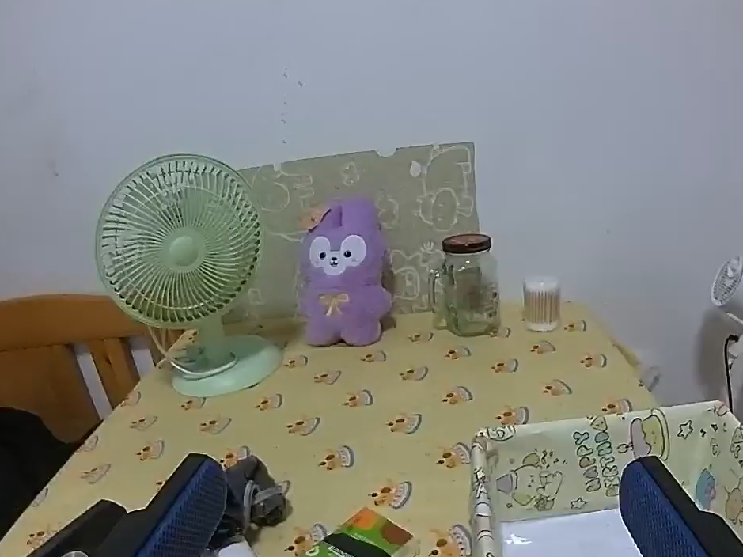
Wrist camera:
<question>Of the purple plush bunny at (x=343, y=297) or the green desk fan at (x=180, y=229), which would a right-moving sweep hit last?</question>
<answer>the purple plush bunny</answer>
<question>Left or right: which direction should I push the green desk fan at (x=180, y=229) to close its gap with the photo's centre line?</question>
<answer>right</answer>
